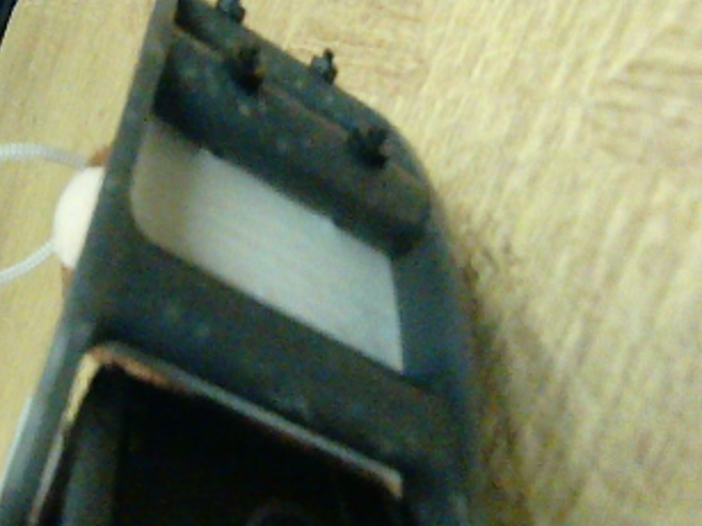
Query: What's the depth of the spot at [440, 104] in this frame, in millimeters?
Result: 93 mm
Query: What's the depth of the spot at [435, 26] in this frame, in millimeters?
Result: 97 mm
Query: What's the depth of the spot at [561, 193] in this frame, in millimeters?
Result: 78 mm
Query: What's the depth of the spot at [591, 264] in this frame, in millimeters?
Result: 74 mm
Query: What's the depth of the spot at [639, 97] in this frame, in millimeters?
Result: 74 mm
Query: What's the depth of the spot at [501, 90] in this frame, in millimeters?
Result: 86 mm
